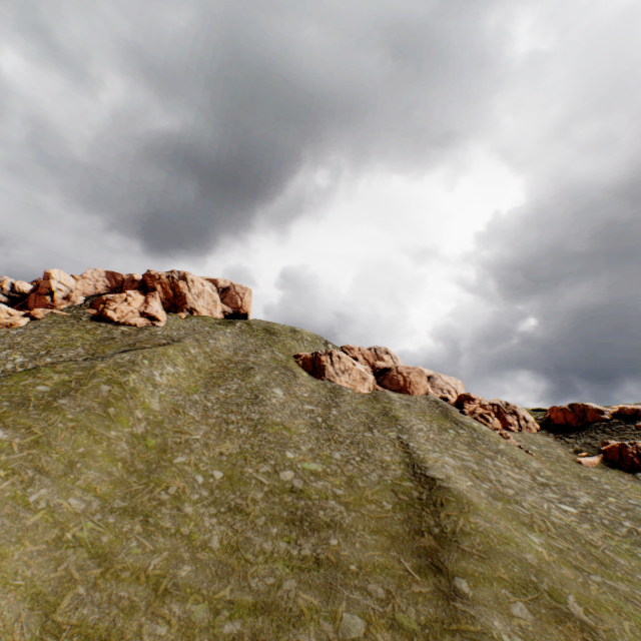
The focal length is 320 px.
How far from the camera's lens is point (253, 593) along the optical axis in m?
16.4

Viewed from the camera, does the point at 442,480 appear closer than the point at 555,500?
Yes

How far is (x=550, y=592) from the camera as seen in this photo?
57.6ft

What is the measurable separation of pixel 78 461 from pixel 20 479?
142 inches

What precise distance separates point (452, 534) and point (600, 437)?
1573 inches

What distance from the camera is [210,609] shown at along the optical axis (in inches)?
604

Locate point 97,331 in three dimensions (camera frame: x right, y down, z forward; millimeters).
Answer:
(-39416, 1860, 56688)

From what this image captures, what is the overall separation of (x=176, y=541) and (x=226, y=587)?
14.4 feet

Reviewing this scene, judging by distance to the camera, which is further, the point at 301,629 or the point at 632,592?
the point at 632,592

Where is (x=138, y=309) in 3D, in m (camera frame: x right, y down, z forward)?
(-37.01, -2.14, 65.25)

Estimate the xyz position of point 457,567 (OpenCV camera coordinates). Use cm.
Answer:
(790, 1426, 1852)

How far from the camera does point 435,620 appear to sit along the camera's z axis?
603 inches

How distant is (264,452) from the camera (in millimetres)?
30234

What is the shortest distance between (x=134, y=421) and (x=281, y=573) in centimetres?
1878

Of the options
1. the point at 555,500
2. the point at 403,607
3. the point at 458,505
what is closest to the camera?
the point at 403,607

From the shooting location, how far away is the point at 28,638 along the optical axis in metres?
12.5

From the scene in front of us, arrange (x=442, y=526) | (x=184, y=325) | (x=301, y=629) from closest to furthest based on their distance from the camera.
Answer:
(x=301, y=629), (x=442, y=526), (x=184, y=325)

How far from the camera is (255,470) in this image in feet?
89.9

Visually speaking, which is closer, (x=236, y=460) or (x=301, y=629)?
(x=301, y=629)

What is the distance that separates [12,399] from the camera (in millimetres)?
25000

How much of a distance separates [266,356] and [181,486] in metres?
37.7

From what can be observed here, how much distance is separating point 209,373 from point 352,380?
79.9ft

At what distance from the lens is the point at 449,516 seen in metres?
22.8
